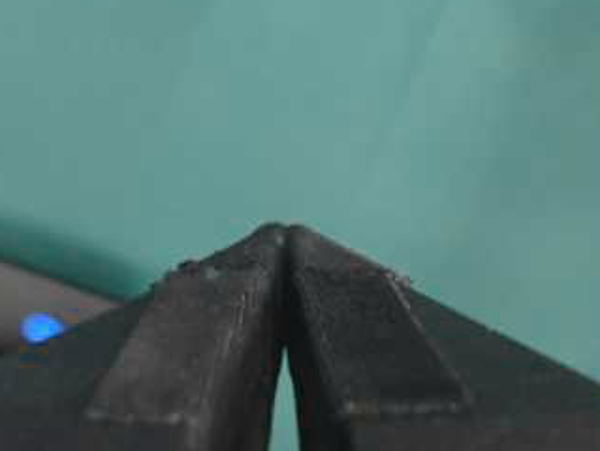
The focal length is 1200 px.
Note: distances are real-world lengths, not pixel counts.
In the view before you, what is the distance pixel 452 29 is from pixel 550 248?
0.097m

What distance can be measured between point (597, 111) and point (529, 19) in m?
0.046

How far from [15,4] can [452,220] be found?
0.183 metres

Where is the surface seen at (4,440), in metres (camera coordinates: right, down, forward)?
(-0.023, 0.017, 0.092)

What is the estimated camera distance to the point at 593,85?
459 mm

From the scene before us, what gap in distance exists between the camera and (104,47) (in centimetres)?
42.6

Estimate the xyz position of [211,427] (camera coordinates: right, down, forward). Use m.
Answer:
(-0.008, 0.018, 0.106)

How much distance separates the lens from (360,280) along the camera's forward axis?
0.134 m

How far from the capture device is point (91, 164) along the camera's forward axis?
0.437 m

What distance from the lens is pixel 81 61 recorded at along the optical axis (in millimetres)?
426

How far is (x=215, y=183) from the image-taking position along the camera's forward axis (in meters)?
0.447

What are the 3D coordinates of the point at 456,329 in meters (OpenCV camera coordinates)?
(0.015, 0.010, 0.116)

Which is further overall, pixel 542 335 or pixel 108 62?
pixel 542 335

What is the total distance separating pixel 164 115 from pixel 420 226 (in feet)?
0.354

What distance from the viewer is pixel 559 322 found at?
48.6cm

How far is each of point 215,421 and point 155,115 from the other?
0.335 meters

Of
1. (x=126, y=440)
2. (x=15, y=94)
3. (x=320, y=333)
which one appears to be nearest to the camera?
(x=126, y=440)

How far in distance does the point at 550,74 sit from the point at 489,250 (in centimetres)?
7.2

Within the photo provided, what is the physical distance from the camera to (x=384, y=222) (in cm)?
46.2

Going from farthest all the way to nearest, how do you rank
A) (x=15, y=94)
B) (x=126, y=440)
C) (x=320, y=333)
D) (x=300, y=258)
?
(x=15, y=94), (x=300, y=258), (x=320, y=333), (x=126, y=440)

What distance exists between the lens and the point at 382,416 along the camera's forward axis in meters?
0.096

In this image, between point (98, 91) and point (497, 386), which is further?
point (98, 91)

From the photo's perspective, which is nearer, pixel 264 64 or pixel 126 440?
pixel 126 440
